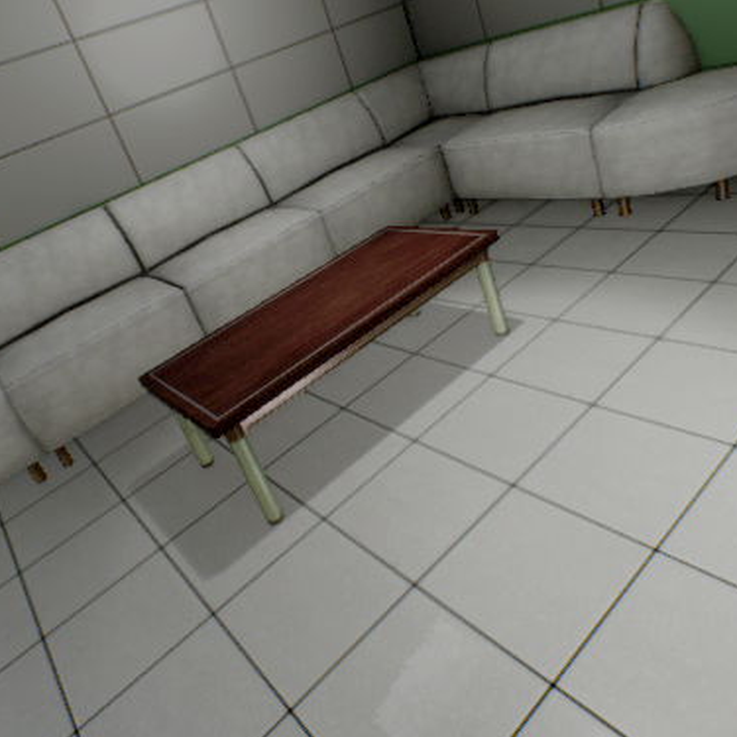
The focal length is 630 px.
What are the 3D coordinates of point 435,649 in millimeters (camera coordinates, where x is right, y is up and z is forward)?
(175, -763, 1896)

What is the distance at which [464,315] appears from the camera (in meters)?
3.47

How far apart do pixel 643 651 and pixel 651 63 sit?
347cm

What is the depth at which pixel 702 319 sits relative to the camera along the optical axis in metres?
2.78

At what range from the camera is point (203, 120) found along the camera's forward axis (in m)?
4.28

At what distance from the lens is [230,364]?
103 inches

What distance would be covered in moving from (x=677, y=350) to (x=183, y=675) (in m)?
2.17

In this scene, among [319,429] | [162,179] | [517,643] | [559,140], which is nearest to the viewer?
[517,643]

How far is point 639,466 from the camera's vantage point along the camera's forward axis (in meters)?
2.22

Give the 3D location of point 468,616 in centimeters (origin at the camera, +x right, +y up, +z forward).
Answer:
(28, -69, 195)

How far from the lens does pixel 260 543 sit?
247cm

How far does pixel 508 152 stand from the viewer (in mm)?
4139

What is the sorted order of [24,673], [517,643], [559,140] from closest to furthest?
[517,643], [24,673], [559,140]

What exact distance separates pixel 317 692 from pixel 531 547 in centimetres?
76

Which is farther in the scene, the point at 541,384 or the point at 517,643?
the point at 541,384

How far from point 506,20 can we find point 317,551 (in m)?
4.18

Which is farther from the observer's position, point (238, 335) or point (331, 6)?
point (331, 6)

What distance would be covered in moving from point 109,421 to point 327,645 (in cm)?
232

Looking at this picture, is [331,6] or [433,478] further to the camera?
[331,6]

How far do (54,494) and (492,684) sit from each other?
2440 millimetres

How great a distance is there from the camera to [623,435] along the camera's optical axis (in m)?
2.36

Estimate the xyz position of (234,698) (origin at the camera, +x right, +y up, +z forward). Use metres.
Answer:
(-0.40, -0.94, 1.96)

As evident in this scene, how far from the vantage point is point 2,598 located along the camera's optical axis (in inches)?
105
